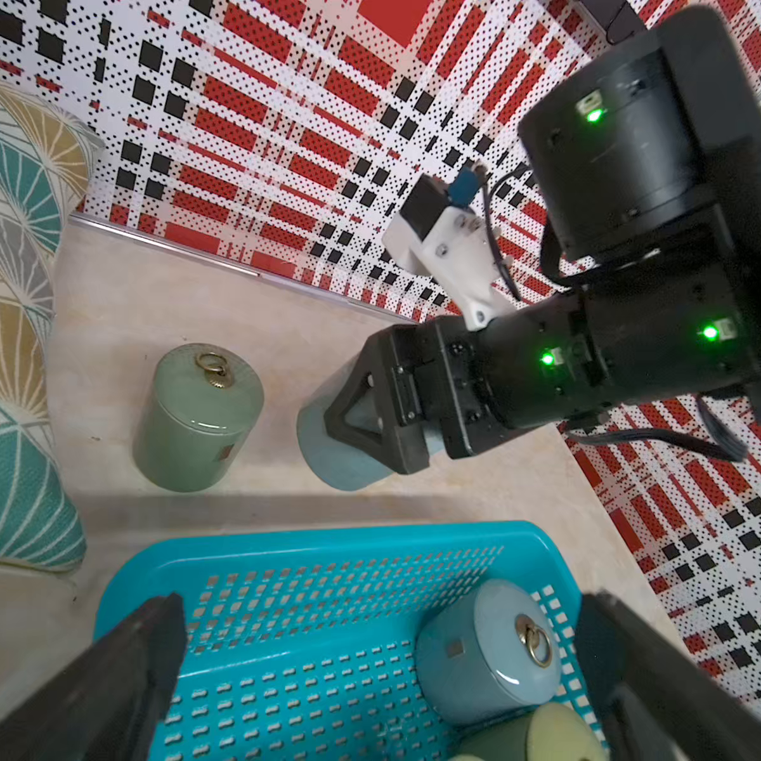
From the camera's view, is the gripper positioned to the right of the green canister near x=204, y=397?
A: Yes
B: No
A: Yes
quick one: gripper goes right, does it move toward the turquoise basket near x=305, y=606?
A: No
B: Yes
A: No
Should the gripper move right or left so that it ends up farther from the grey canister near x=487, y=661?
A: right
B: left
B: left
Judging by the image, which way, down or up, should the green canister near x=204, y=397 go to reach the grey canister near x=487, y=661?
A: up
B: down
B: down
